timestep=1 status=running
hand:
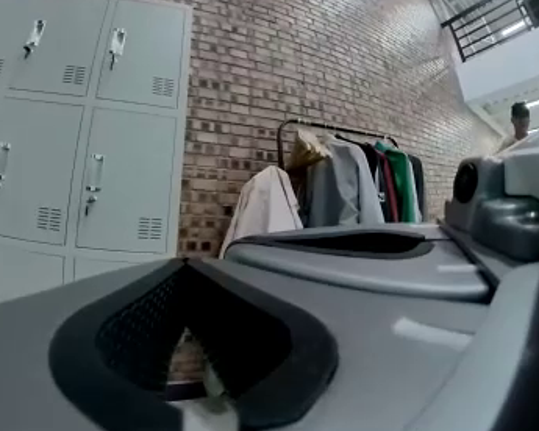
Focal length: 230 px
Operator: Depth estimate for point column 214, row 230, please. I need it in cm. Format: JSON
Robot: {"answer_cm": 117.3}
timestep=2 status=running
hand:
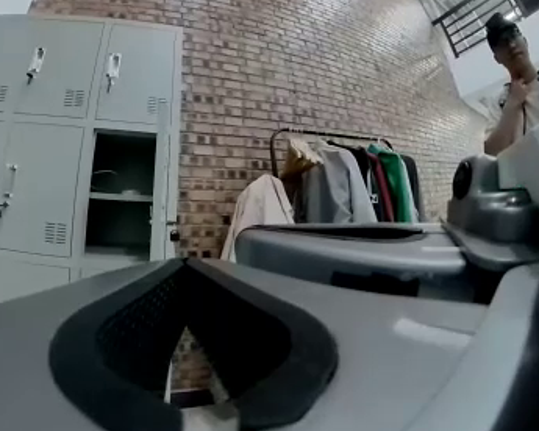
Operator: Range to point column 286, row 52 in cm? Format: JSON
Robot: {"answer_cm": 149.1}
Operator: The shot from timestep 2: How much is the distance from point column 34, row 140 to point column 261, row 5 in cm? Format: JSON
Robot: {"answer_cm": 184.2}
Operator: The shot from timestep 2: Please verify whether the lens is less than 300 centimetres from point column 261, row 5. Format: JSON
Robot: {"answer": true}
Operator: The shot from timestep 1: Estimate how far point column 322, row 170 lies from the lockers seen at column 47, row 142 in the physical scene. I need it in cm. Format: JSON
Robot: {"answer_cm": 116.9}
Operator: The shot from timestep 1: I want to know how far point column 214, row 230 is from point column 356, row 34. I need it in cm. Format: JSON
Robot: {"answer_cm": 208.5}
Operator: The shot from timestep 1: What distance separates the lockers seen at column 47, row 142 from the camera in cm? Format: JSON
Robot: {"answer_cm": 43.1}
